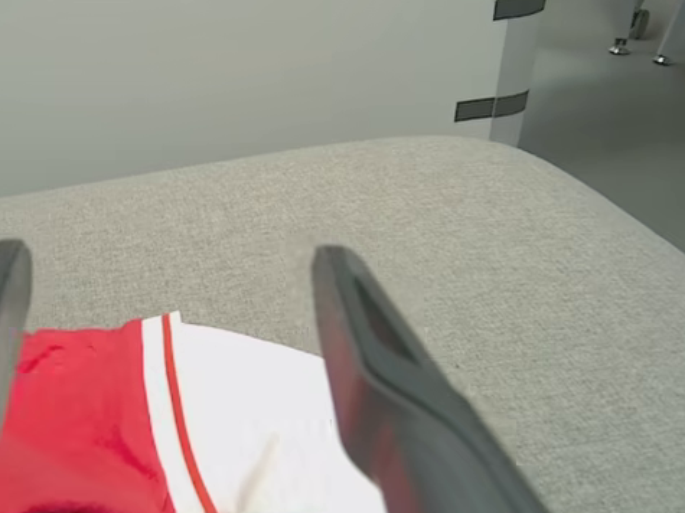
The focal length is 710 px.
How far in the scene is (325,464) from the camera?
0.790 feet

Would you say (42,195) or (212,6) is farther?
(212,6)

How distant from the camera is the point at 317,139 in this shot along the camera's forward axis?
2.171 feet

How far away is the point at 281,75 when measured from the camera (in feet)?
2.02

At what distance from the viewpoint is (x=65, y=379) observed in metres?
0.27

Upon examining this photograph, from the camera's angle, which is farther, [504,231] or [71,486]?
[504,231]

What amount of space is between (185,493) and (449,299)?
158mm

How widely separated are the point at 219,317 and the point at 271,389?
2.27 inches

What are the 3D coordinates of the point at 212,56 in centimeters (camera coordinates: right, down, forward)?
(-10.6, -16.8, 58.5)

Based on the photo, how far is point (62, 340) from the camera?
283mm

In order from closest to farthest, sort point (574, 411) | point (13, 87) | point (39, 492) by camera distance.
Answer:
point (39, 492), point (574, 411), point (13, 87)

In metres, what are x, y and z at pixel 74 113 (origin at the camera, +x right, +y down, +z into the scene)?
(-0.228, -0.123, 0.577)

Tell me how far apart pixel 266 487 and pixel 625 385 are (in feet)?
0.51

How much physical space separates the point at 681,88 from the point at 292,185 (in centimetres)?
126.7

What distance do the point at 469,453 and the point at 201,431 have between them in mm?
189

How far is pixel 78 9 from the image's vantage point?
52.8 cm

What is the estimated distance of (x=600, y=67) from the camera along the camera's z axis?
5.165 feet

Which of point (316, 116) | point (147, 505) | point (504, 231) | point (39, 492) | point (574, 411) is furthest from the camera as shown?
point (316, 116)

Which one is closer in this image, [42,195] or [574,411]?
[574,411]

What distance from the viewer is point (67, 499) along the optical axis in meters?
0.18

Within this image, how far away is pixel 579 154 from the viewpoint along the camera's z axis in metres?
1.29

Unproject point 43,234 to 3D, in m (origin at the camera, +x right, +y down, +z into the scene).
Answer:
(-0.162, -0.010, 0.367)

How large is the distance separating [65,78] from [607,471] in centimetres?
47.8
